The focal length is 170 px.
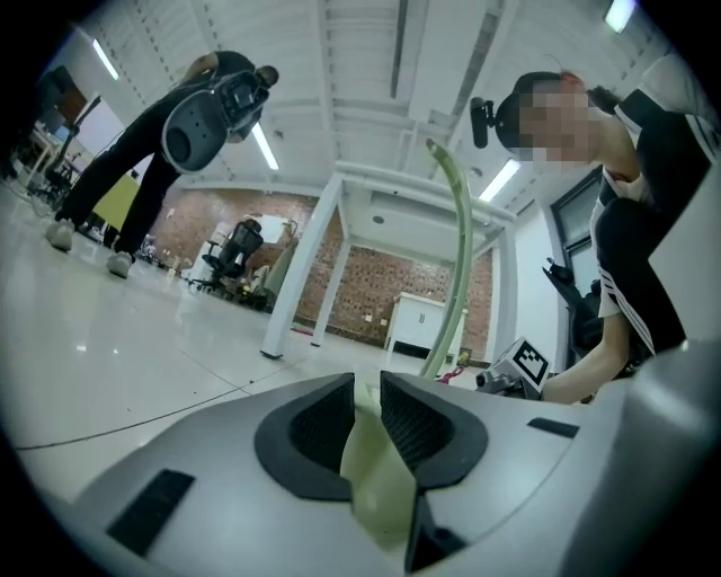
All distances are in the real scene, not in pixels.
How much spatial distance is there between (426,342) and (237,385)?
7.350 ft

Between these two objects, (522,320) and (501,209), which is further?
(522,320)

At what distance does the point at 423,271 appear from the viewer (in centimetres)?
288.7

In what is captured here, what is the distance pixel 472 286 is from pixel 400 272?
139.3cm

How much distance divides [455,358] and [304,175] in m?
4.368

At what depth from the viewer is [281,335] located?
1.485 feet

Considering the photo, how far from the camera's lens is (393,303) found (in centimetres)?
271.3

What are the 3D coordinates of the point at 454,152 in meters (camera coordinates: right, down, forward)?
(1.323, -2.067, 2.007)

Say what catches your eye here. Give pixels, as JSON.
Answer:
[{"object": "brush", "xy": [377, 479]}]

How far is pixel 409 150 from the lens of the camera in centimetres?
200.0

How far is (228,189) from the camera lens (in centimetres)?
326.0

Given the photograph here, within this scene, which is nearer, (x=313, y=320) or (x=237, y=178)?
(x=313, y=320)

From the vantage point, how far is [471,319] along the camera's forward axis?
106.33 inches

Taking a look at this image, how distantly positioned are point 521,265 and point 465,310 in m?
1.285

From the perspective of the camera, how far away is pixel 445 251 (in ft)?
3.091

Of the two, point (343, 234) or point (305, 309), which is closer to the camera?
point (305, 309)

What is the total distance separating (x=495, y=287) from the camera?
2789 millimetres

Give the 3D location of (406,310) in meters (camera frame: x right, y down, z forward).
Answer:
(0.524, 0.290, 2.245)
